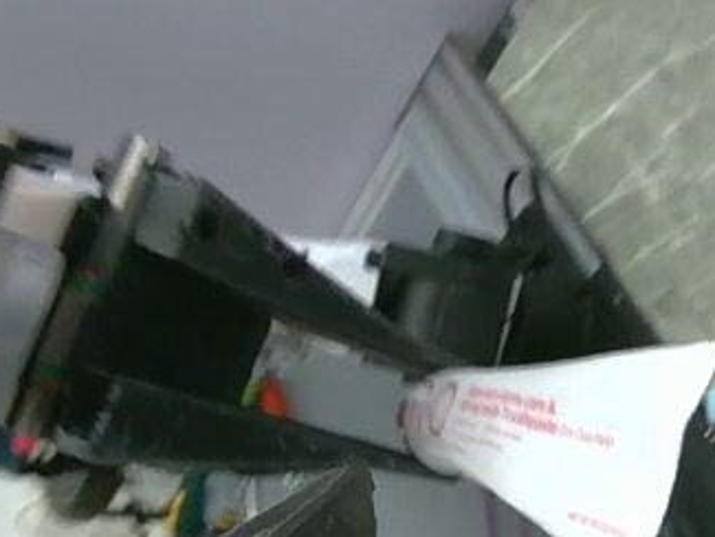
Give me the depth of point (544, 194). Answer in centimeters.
roughly 64.7cm

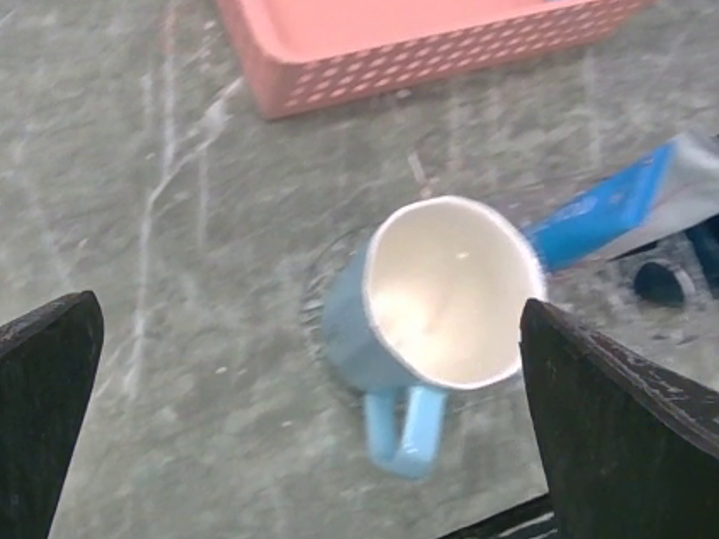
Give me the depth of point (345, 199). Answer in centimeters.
roughly 43.5cm

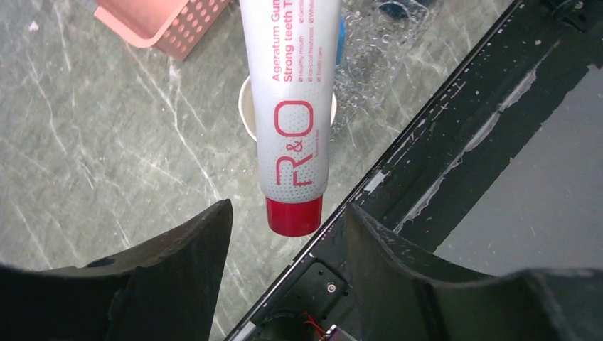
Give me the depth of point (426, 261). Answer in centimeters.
roughly 7.9cm

